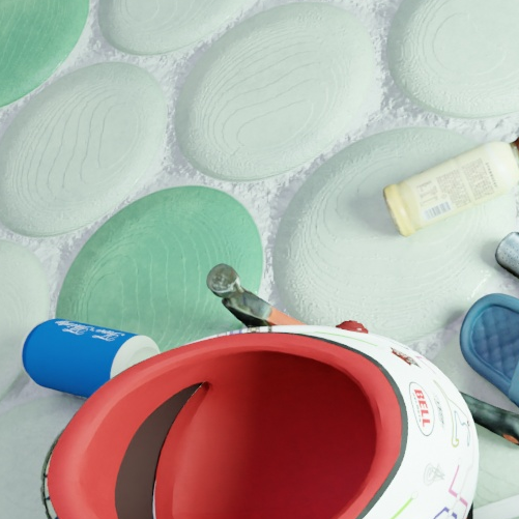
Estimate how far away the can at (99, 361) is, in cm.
103.4
